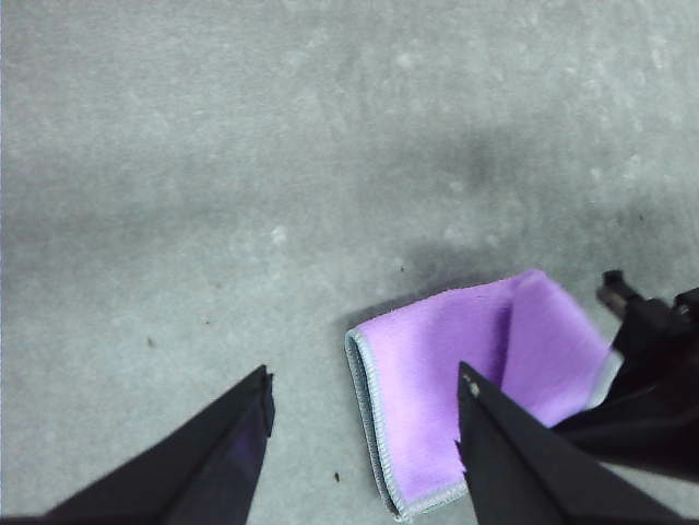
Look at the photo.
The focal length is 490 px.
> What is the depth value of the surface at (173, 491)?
7.3 cm
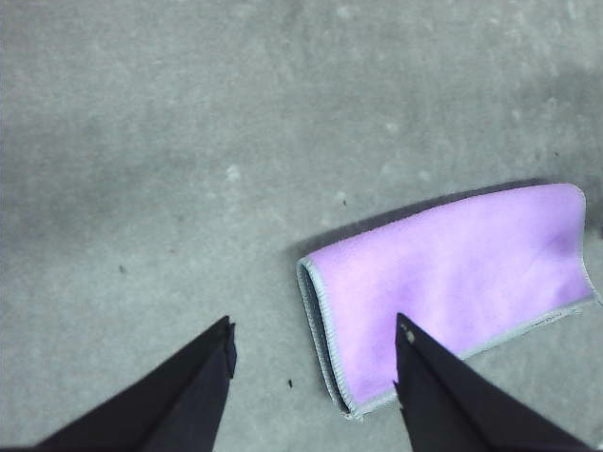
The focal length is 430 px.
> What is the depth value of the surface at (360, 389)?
27.9 cm
